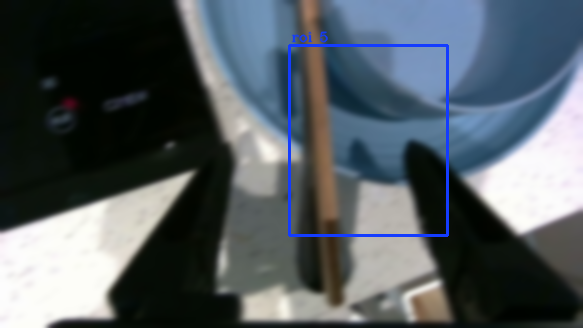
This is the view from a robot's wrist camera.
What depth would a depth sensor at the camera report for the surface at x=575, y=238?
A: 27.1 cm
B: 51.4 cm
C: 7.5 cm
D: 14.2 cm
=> B: 51.4 cm
